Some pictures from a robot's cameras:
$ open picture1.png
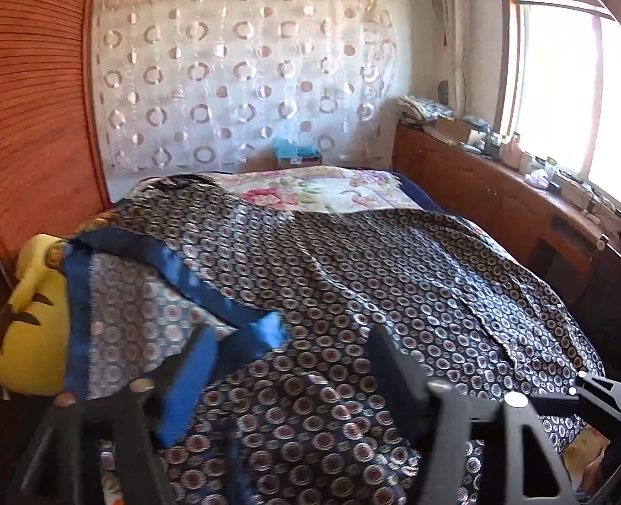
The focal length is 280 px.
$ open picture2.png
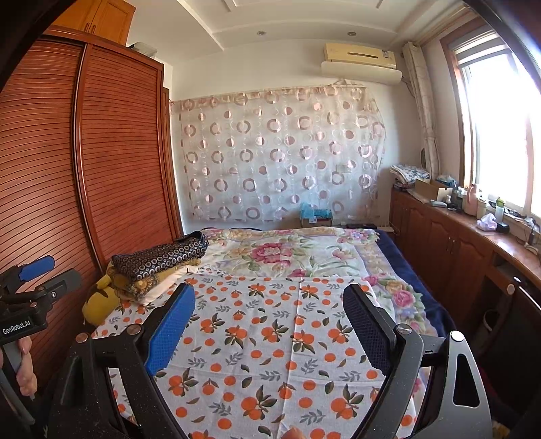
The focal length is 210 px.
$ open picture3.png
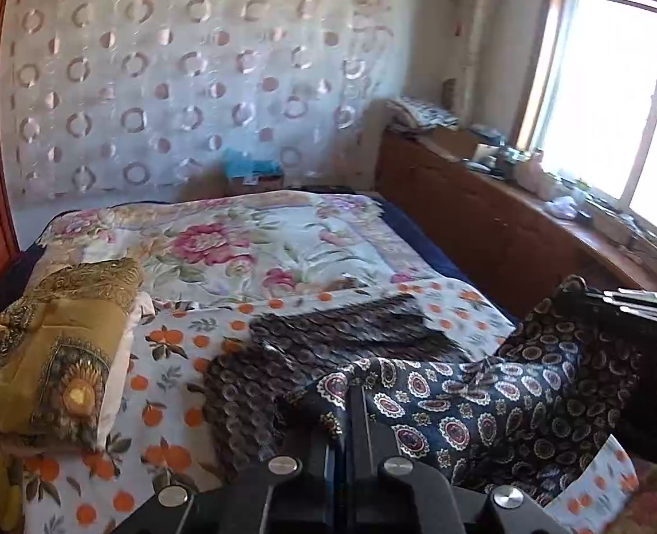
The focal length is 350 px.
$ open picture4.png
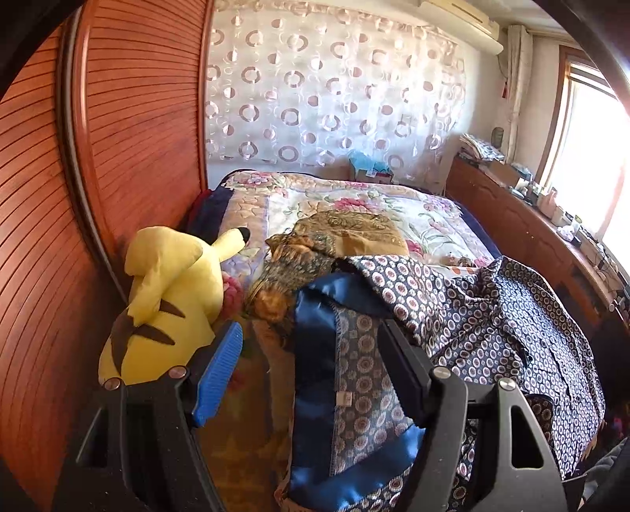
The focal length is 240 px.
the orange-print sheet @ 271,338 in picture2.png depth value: 13 inches.
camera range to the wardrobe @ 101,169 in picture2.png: 31 inches.
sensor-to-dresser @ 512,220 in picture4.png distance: 53 inches.
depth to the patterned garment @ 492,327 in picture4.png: 12 inches.
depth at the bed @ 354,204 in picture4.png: 45 inches.
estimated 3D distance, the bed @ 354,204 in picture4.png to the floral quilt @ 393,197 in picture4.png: 13 inches.
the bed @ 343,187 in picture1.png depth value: 54 inches.
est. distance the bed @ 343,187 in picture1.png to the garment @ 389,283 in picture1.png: 42 inches.
